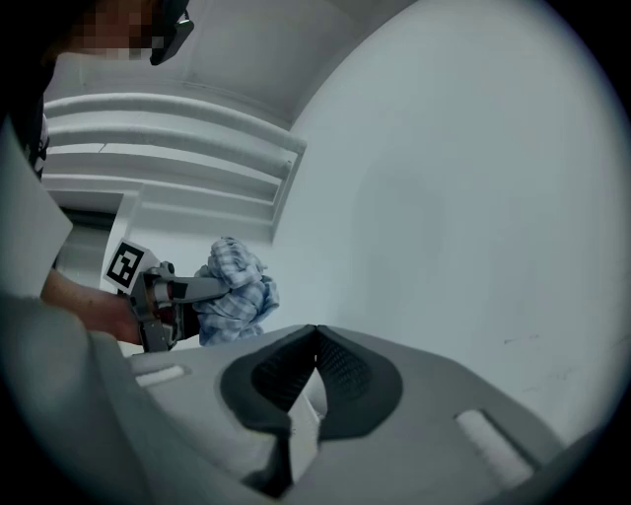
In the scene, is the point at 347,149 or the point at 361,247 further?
the point at 347,149

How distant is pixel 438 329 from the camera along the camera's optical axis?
222mm

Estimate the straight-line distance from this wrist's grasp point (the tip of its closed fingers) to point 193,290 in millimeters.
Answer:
147

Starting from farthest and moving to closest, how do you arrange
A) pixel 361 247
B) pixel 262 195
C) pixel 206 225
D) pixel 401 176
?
pixel 262 195, pixel 206 225, pixel 361 247, pixel 401 176

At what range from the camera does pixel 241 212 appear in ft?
3.212

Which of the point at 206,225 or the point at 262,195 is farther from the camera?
the point at 262,195

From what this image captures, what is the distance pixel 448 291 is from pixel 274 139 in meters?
0.963

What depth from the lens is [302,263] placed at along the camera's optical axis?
26.11 inches

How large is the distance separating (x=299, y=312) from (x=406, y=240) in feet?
1.748

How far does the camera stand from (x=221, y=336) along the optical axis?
158mm

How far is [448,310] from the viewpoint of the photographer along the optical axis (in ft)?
0.704

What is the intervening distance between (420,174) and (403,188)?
0.172 ft

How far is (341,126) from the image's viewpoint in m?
0.518

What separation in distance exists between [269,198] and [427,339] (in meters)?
1.243

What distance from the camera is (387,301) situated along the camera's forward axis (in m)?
0.323

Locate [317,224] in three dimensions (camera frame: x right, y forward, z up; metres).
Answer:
(0.007, 0.594, 0.114)

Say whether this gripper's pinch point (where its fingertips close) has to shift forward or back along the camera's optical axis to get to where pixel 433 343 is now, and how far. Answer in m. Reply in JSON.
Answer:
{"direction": "forward", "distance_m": 0.116}

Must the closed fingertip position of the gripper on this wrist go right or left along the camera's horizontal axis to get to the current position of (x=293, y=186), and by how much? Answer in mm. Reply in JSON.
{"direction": "left", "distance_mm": 131}

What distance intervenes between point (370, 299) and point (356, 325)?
9.3 centimetres

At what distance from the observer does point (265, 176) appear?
1.010m

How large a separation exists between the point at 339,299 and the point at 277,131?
2.863 feet

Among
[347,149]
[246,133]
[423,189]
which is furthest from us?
[246,133]

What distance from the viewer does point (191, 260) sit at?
721mm

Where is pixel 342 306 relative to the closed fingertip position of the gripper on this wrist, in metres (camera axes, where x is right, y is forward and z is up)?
(0.088, 0.333, -0.113)

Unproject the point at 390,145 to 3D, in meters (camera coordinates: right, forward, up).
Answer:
(0.207, 0.336, 0.298)

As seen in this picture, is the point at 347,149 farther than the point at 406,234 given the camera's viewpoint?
Yes

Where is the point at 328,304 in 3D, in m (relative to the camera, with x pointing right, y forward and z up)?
(0.043, 0.492, -0.177)
